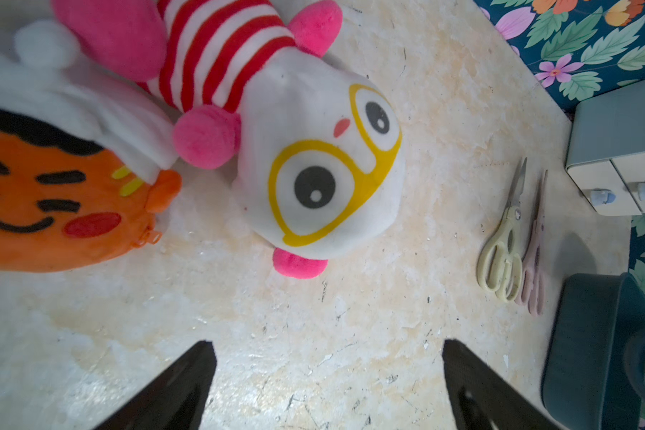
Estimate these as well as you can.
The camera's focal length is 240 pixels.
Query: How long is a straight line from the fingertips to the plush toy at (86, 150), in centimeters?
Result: around 12.9 centimeters
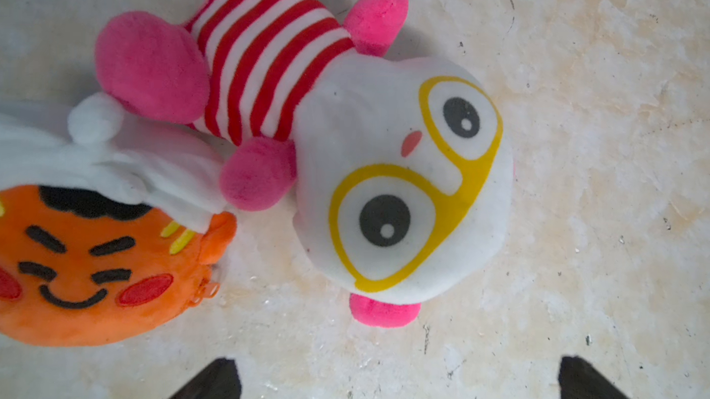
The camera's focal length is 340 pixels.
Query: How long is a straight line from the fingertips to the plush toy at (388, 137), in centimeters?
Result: around 8.2 centimeters
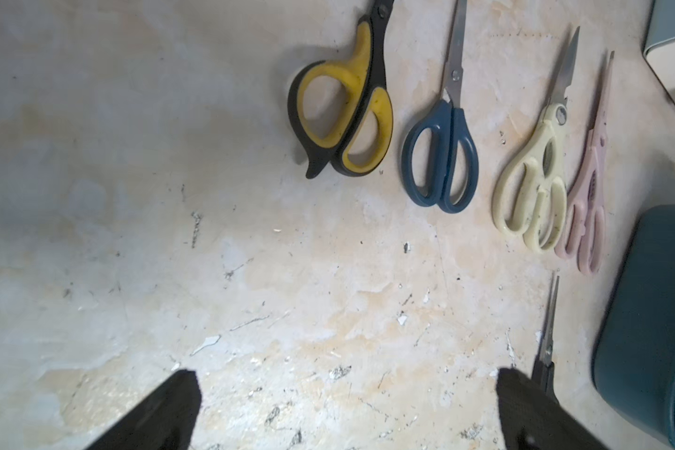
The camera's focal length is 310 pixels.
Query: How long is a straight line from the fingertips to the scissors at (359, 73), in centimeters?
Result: around 14.9 centimeters
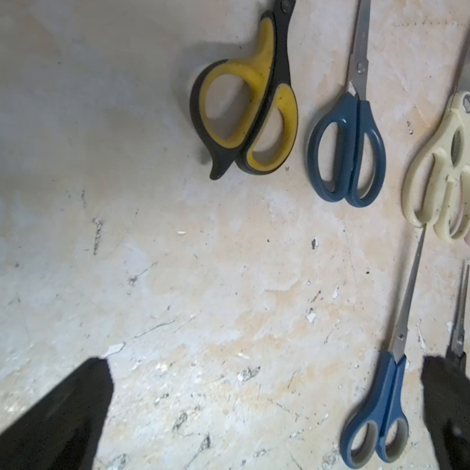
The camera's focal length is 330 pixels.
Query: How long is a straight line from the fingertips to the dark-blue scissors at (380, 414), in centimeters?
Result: around 19.7 centimeters
